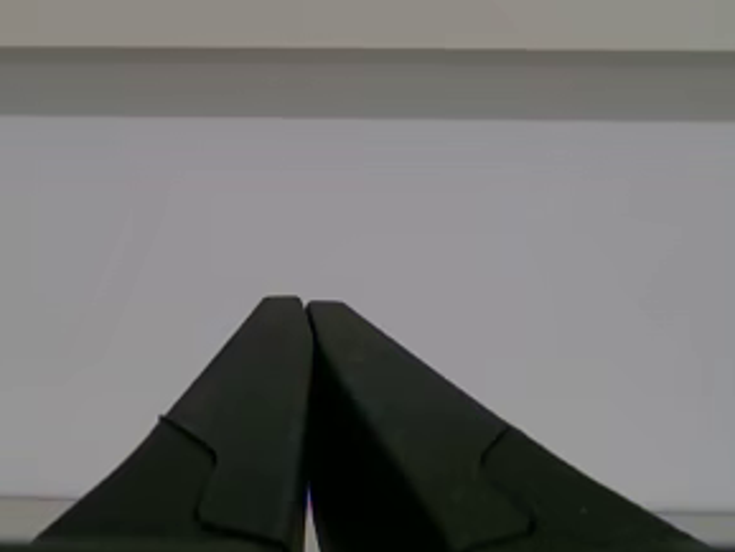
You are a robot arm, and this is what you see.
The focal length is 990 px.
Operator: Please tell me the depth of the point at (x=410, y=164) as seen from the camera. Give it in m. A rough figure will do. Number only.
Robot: 0.51
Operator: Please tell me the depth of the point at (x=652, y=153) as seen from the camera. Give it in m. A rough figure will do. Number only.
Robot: 0.53
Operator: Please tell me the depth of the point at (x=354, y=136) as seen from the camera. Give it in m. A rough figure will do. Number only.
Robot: 0.50
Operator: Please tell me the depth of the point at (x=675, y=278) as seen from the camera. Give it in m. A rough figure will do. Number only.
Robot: 0.55
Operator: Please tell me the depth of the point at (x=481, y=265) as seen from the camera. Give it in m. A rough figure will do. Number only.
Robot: 0.54
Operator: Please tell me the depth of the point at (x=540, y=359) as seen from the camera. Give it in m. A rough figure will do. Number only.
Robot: 0.57
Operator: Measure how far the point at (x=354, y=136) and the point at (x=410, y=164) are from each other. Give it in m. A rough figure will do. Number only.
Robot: 0.03
